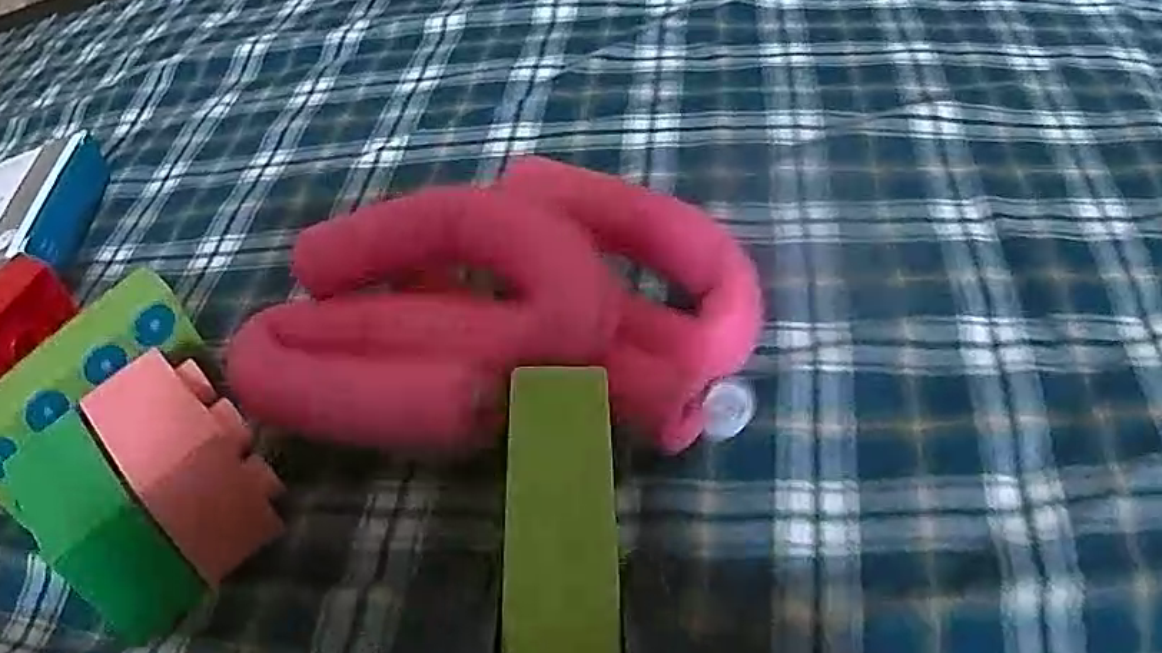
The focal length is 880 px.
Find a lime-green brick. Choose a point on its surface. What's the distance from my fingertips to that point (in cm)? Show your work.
Where the fingertips would meet: pixel (576, 600), depth ≈ 12.9 cm
Lime-green brick: pixel (560, 582), depth ≈ 11.0 cm
Ahead = object depth - fingertip depth = 11.0 - 12.9 = -1.9 cm
Right of the fingertips ≈ -0.2 cm
Down from the fingertips ≈ -0.8 cm
Distance = √(ahead² + right² + down²) = √((-1.9)² + (-0.2)² + (-0.8)²) = 2.1 cm
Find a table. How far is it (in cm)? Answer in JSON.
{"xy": [1065, 281], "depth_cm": 17.2}
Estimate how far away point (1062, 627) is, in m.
0.123
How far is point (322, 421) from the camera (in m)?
0.148
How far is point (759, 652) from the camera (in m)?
0.132
